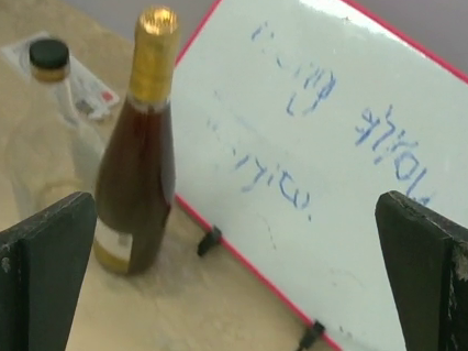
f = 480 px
farthest of the gold foil cap at (158,22) and the wine bottle at (136,168) - The wine bottle.
gripper opening for the wine bottle at (136,168) - 5.0 centimeters.
the gold foil cap at (158,22) width, estimated - 2.7 centimeters.
Euclidean the wine bottle at (136,168)–the whiteboard at (326,117) - 22.1 centimeters.
